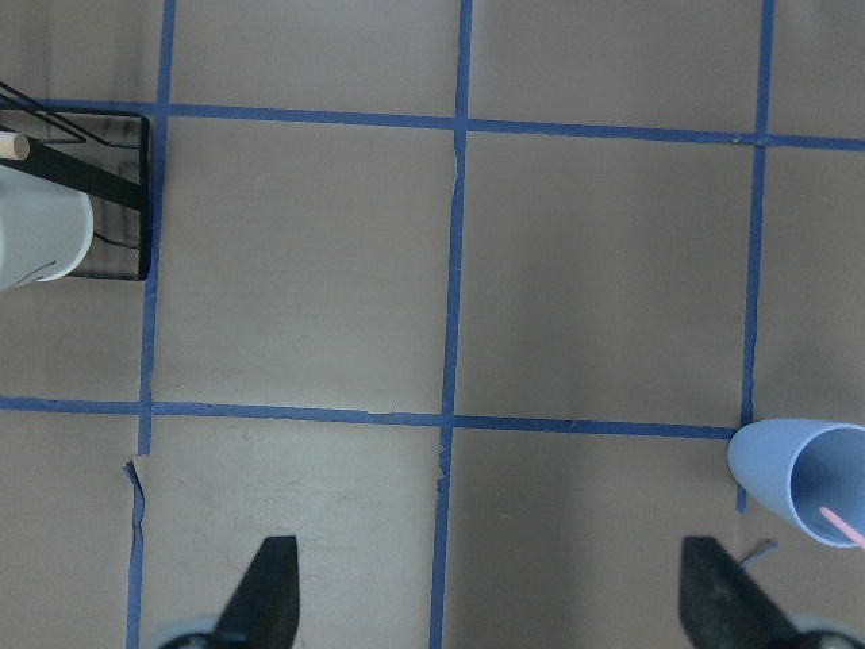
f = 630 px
The remaining forward travel before the fingers are even with the cup located at column 767, row 456 is 273 mm.
The left/right displacement of the cup located at column 767, row 456 relative to the tool tip is 220 mm right.
